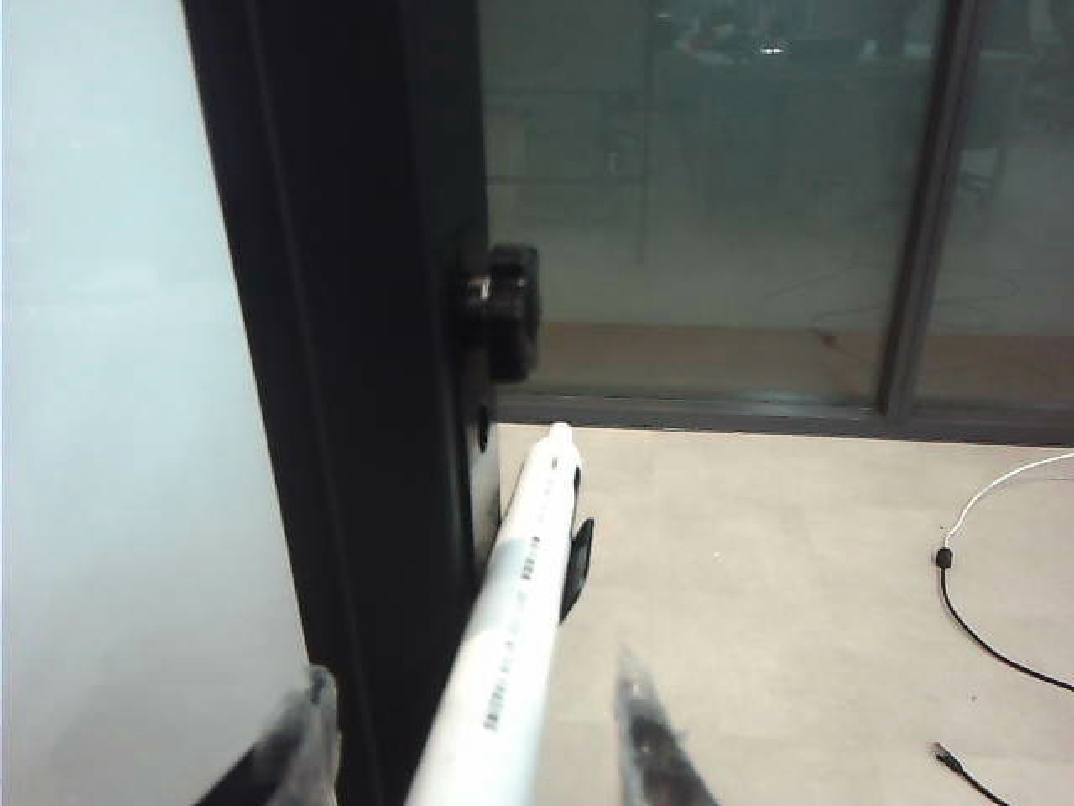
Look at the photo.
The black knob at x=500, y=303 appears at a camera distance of 115 mm.
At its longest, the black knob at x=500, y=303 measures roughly 21 mm.
